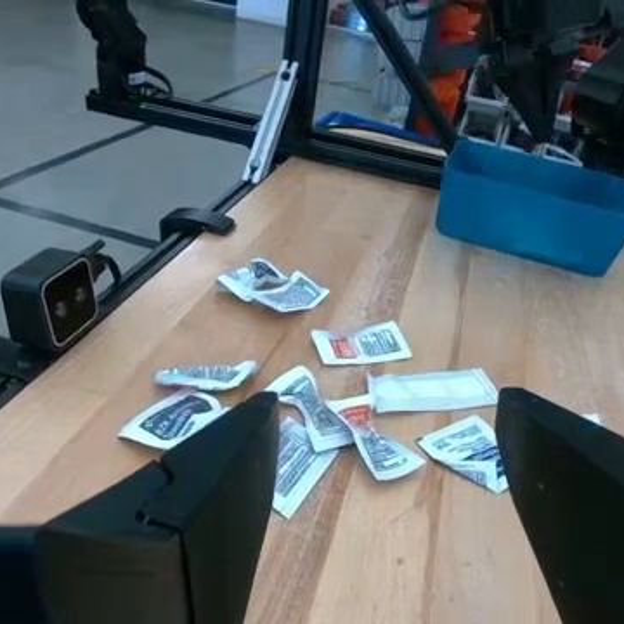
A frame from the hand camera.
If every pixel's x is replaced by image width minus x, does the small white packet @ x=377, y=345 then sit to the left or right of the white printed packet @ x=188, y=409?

Left.

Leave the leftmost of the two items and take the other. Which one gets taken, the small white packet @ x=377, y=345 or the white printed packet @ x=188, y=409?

The small white packet.

